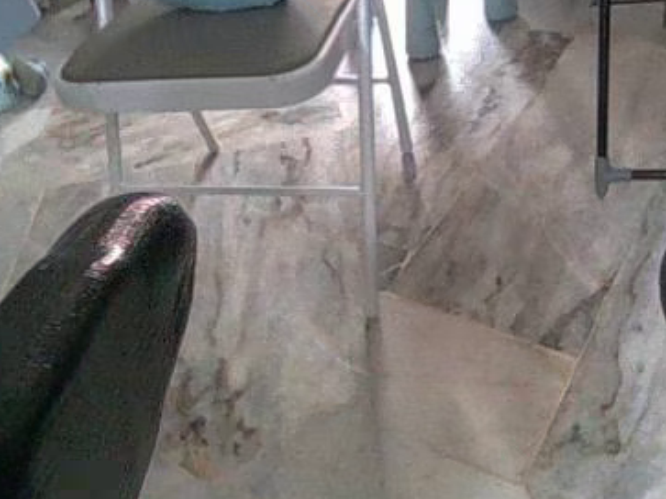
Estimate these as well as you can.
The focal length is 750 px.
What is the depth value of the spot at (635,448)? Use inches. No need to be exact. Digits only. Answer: 34
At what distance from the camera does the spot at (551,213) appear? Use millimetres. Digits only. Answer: 1185
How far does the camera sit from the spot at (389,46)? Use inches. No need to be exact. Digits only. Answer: 46
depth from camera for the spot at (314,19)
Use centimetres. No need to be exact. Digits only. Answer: 96
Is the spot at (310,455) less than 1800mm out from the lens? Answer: Yes
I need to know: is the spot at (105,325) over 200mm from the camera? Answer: No
